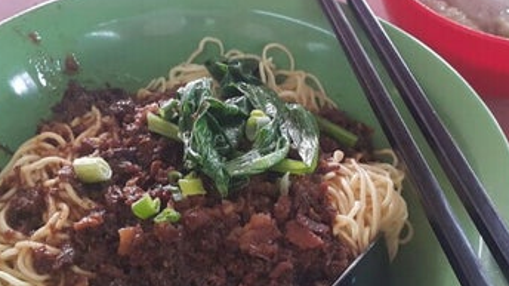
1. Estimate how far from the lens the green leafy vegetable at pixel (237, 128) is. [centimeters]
31 cm
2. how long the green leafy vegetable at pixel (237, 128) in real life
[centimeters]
7 cm
